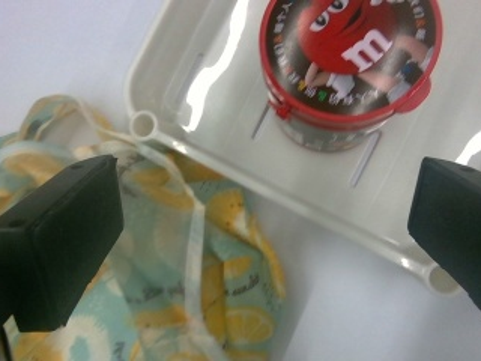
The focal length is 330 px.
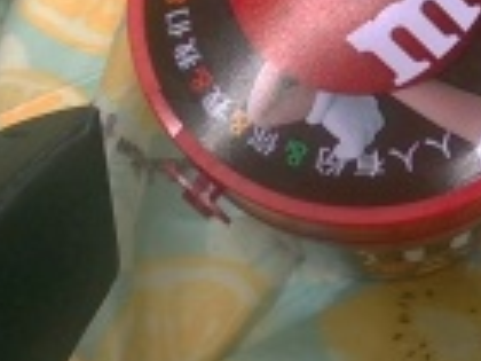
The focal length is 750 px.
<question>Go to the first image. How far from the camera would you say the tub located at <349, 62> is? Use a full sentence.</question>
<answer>Seen from the camera, the tub located at <349, 62> lies at a depth of 11.5 cm.</answer>
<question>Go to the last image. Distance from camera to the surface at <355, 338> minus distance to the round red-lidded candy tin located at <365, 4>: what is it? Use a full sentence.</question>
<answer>How much farther the surface at <355, 338> is than the round red-lidded candy tin located at <365, 4> from the camera: 4.2 cm.</answer>
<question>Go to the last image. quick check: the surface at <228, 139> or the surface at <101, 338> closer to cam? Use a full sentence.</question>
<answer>Comparing the surface at <228, 139> with the surface at <101, 338>, the nearer to the camera is the surface at <228, 139>.</answer>
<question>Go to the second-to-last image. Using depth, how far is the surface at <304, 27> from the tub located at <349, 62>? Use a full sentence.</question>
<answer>The real-world distance between the surface at <304, 27> and the tub located at <349, 62> is approximately 2.1 cm.</answer>
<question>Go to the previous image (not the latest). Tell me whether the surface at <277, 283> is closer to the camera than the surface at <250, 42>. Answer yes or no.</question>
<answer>yes</answer>
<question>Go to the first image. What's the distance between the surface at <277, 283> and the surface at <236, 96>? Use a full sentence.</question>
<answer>The actual distance between the surface at <277, 283> and the surface at <236, 96> is close to 11.3 cm.</answer>
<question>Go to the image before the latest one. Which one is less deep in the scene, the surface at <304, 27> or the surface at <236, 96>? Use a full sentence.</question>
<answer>Of the surface at <304, 27> and the surface at <236, 96>, nearest the camera position is the surface at <304, 27>.</answer>
